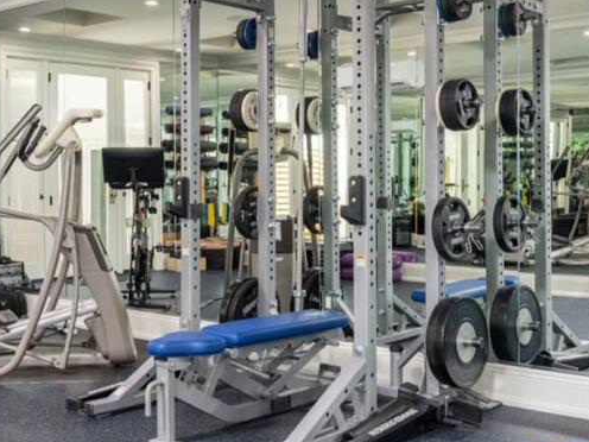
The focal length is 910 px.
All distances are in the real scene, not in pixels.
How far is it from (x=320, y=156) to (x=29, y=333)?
10.7 feet

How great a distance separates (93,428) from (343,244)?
3.05 m

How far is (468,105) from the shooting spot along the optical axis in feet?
13.4

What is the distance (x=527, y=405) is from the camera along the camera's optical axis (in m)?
4.45

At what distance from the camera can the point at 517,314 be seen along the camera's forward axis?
448 cm

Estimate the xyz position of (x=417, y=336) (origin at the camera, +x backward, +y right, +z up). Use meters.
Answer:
(-4.35, 0.57, -0.55)

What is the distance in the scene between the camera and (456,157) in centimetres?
454

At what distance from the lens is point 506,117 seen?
14.5 ft

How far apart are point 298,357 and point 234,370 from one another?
1.10 feet

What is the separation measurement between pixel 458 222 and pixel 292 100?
2.18 m

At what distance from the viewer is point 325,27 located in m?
4.64

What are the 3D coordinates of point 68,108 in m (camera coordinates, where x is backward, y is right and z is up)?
(-7.18, -1.81, 0.89)

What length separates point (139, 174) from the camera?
6263mm

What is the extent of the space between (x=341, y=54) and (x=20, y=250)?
3595 millimetres

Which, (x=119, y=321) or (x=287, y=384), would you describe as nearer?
(x=287, y=384)

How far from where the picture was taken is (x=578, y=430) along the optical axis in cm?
408

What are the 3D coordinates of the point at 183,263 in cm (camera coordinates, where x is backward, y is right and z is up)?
(-438, -54, -20)

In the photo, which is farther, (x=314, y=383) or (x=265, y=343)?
(x=314, y=383)

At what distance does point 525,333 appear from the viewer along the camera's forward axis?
14.9ft

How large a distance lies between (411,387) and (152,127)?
138 inches
